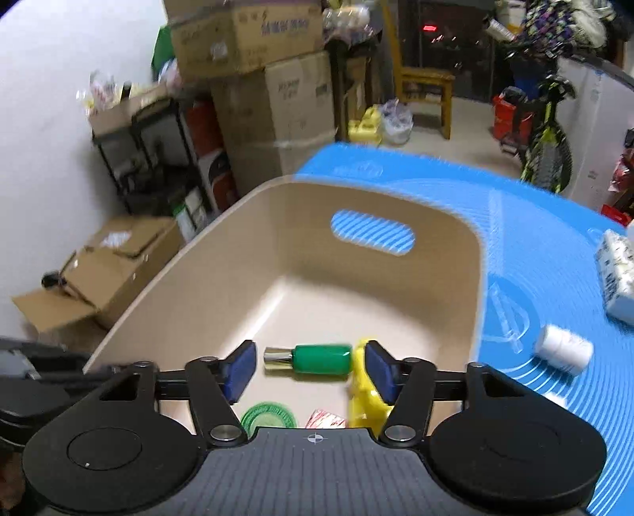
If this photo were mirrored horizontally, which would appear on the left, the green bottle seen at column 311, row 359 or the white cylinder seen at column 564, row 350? the white cylinder
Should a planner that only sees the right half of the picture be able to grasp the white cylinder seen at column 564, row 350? yes
